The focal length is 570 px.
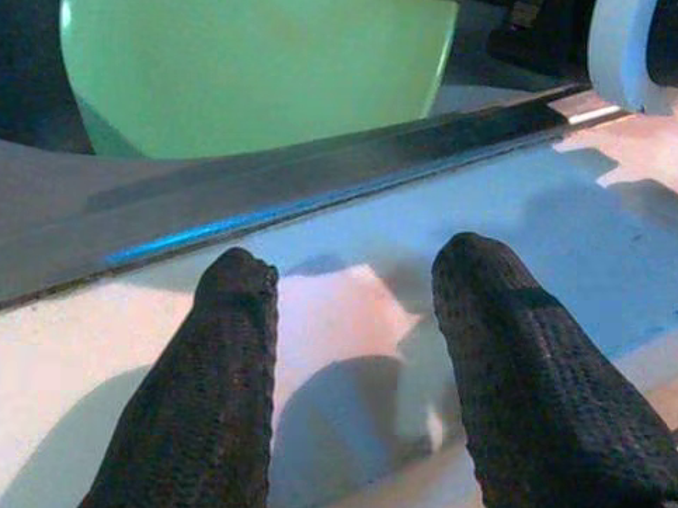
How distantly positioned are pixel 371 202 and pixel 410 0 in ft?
0.28

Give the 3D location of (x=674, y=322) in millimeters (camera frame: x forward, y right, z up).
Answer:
(131, 76, -15)

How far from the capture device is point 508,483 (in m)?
0.07

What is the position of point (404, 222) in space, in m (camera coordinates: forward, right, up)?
(0.146, 0.017, 0.008)

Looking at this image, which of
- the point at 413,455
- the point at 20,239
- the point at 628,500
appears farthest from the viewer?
the point at 20,239

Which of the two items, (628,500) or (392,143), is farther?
(392,143)

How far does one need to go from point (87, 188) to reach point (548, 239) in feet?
0.40

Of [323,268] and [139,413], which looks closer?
[139,413]

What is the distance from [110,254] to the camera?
129mm

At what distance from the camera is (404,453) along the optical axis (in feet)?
0.34

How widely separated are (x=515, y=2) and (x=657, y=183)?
66 mm

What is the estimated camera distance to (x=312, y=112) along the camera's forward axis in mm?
202

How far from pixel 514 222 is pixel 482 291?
74 mm

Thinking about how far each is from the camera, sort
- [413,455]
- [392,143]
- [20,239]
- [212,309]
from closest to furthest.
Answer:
[212,309]
[413,455]
[20,239]
[392,143]

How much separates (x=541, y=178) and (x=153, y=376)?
0.422 feet

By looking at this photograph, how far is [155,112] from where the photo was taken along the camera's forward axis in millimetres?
241

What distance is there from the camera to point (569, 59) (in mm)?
155

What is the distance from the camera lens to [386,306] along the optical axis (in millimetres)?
127

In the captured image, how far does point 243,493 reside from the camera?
0.06 metres

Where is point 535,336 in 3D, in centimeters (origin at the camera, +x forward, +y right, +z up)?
(7.0, 2.4, -1.0)

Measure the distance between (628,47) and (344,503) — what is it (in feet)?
0.39

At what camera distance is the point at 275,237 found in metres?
0.14

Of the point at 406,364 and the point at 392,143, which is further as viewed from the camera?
the point at 392,143
